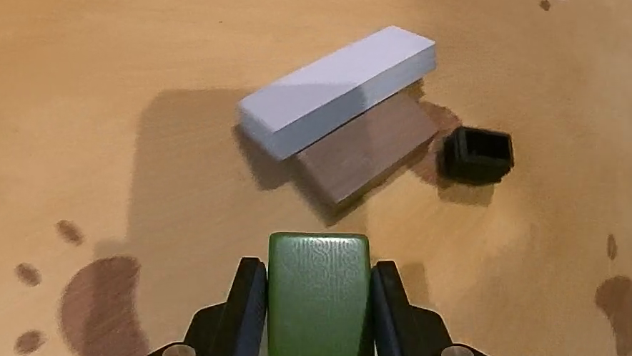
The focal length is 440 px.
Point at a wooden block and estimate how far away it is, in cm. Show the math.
Pixel: (355, 155)
Endpoints: (351, 120), (384, 173)
Size in the image = √((384 − 351)² + (173 − 120)²) = 62 px
Physical size ≈ 2.6 cm
Depth = focal length × physical size / size in the image = 440 × 2.6 / 62 = 18.5 cm
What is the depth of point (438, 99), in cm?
21.2
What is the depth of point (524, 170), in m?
0.204
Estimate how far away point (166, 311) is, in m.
0.149
